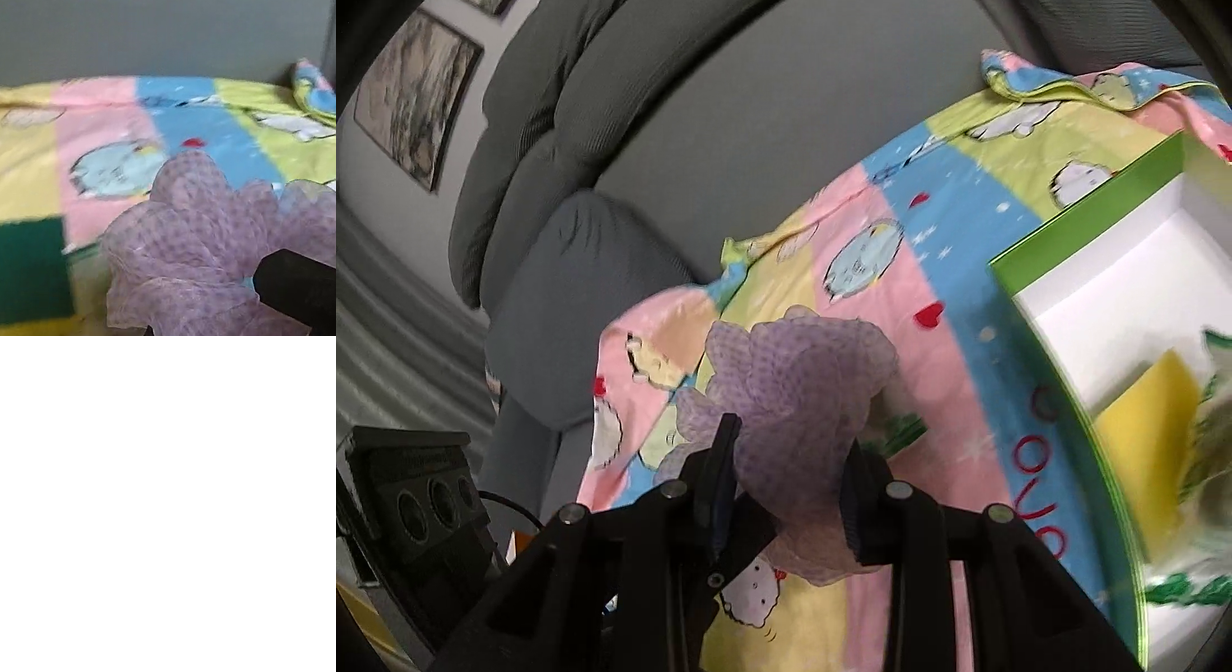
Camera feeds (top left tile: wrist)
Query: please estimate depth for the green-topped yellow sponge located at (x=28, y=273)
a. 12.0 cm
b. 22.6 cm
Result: b
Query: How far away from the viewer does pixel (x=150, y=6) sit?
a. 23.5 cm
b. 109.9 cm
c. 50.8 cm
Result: c
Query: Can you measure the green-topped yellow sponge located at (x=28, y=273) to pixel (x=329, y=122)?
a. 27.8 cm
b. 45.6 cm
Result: b
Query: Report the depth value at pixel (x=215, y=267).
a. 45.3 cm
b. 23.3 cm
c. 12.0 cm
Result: c
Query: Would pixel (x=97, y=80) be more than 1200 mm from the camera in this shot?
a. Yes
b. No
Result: b
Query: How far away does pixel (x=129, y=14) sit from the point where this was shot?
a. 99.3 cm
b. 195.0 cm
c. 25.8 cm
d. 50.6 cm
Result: d
